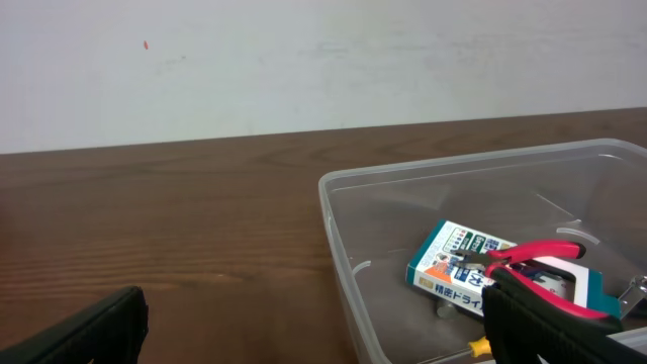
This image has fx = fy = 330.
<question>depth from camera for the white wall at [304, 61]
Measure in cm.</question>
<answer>56.3</answer>
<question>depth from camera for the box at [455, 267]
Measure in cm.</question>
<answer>27.2</answer>
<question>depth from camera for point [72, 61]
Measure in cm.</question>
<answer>52.5</answer>
